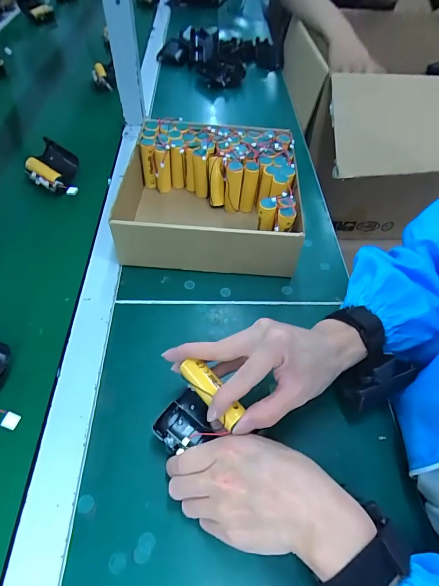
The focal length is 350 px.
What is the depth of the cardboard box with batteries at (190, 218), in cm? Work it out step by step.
Edge pixels: (109, 218), (303, 218)
Real size ≈ 27.2 cm
Size in pixels = 303 - 109 = 194 px
Distance from the camera = focal length · real size / size in pixels = 350 · 27.2 / 194 = 49.1 cm
